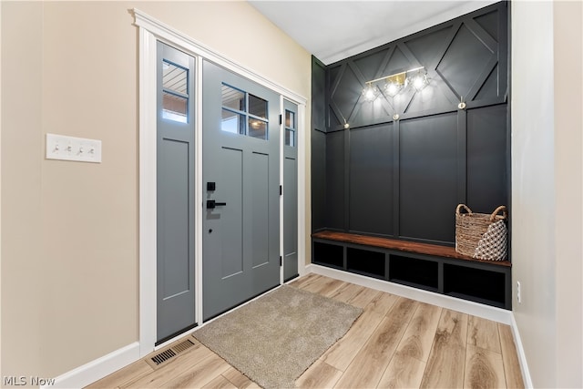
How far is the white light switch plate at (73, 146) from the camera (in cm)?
129.3
